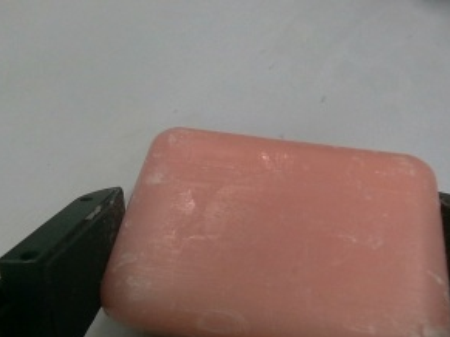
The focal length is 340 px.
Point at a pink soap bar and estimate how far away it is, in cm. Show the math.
Position in the image: (277, 258)
Edges: (121, 231), (445, 270)
Size in pixels = √((445 − 121)² + (270 − 231)²) = 326 px
Actual size ≈ 7.1 cm
Depth = focal length × actual size ÷ size in pixels = 340 × 7.1 ÷ 326 = 7.4 cm
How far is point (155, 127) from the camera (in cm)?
12.8
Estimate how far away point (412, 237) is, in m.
0.072
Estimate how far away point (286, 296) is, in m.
0.068
